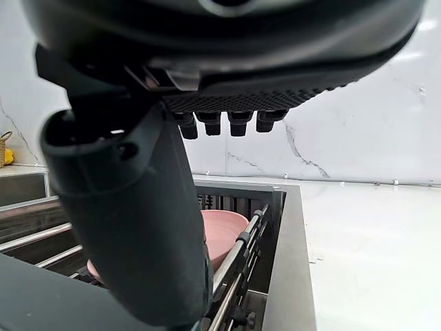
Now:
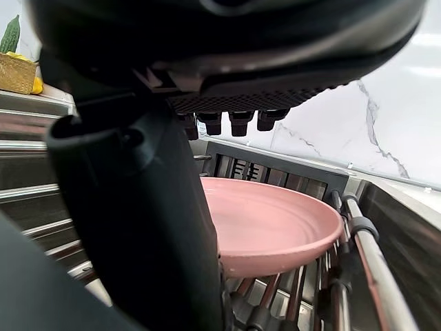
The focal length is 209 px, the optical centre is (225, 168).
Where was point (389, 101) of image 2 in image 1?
[300, 123]
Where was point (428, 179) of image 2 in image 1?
[343, 175]
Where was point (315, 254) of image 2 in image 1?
[220, 257]
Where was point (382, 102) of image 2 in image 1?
[296, 125]
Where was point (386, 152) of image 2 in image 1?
[308, 161]
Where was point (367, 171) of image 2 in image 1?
[299, 177]
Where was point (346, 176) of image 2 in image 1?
[271, 192]
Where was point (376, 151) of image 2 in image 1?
[301, 161]
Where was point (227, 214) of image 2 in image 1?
hidden
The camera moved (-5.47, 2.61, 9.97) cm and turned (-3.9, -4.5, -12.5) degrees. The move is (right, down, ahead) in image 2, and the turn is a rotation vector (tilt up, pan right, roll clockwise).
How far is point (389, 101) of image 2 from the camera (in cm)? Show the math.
Match in image 1: (300, 123)
Lens distortion: small
Corrected for the turn = (300, 123) rotated by (3.9, 4.5, 12.5) degrees = (330, 126)
Disparity in x = 330 - 389 = -59 px
Pixels from centre = 330 - 225 = 105 px
Depth = (focal length * move right - pixels from centre * move ahead) / disparity = (209 * (-5.47) - 105 * 9.97) / (-59) = (-1143.23 - 1046.85) / (-59) = -2190.08 / (-59) = 37.1 cm
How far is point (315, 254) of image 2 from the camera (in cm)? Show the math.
Match in image 1: (220, 257)
Lens distortion: small
Corrected for the turn = (220, 257) rotated by (3.9, 4.5, 12.5) degrees = (219, 239)
Disparity in x = 219 - 315 = -96 px
Pixels from centre = 219 - 225 = -6 px
Depth = (focal length * move right - pixels from centre * move ahead) / disparity = (209 * (-5.47) - (-6) * 9.97) / (-96) = (-1143.23 - (-59.82)) / (-96) = -1083.41 / (-96) = 11.3 cm
